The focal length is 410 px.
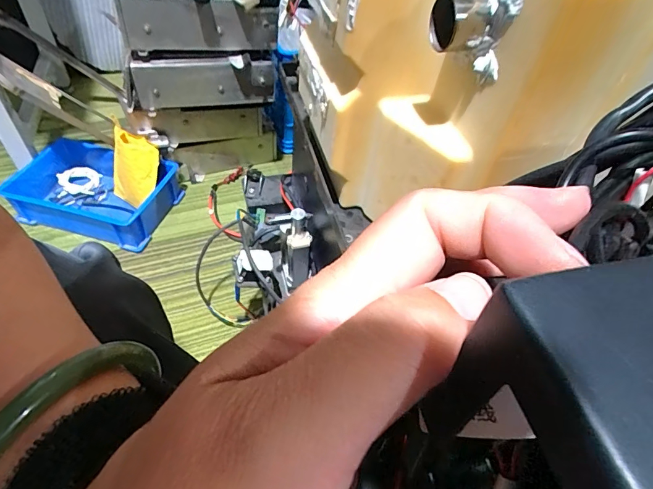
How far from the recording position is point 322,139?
35.9 centimetres

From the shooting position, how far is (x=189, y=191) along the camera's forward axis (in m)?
0.953

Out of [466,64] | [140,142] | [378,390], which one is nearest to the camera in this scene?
[378,390]

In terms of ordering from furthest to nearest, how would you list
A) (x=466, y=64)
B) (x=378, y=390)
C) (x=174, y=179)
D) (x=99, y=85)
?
(x=99, y=85), (x=174, y=179), (x=466, y=64), (x=378, y=390)

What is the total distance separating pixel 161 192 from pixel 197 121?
6.94 inches

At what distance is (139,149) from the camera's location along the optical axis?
0.805 m

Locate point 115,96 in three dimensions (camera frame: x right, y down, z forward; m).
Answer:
(-0.613, -0.431, 1.172)

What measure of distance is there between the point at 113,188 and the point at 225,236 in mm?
304

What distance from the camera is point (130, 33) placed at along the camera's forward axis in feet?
2.268

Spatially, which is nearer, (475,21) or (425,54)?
(475,21)

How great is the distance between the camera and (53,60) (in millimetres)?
1105

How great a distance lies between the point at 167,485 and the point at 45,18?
144.2 centimetres

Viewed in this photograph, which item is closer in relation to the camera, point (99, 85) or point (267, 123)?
point (267, 123)

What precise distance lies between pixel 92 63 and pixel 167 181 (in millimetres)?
675

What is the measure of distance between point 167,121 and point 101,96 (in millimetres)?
512

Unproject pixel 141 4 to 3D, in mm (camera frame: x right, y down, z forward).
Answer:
(-305, -396, 667)

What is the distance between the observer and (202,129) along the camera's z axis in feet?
2.874

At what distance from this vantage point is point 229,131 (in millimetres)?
920

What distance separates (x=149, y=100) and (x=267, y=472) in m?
0.835

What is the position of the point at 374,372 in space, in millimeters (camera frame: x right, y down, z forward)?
(8, 21, 67)

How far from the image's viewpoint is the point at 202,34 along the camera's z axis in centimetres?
71.5

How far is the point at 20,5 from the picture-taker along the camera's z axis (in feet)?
3.452
